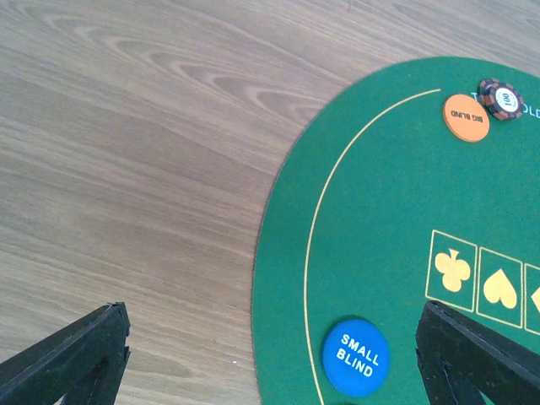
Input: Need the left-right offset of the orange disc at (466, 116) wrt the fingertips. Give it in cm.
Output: 18 cm to the right.
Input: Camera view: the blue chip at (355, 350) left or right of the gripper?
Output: Right.
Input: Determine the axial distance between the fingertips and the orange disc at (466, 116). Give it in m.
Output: 0.24 m.
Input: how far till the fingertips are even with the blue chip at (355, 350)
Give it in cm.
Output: 9 cm.
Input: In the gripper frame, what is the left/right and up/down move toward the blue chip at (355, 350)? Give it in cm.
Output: 6 cm to the right; 11 cm down.
